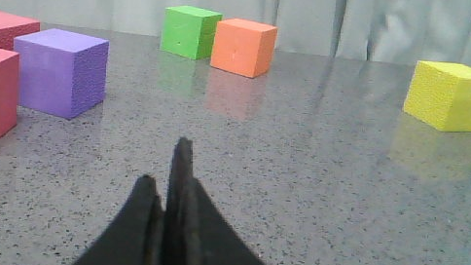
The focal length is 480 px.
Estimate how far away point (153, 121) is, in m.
0.431
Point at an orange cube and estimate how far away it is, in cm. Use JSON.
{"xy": [244, 43], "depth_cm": 59.6}
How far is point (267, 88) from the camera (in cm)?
57.3
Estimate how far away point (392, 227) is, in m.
0.317
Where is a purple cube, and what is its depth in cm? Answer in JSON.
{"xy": [62, 62], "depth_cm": 39.6}
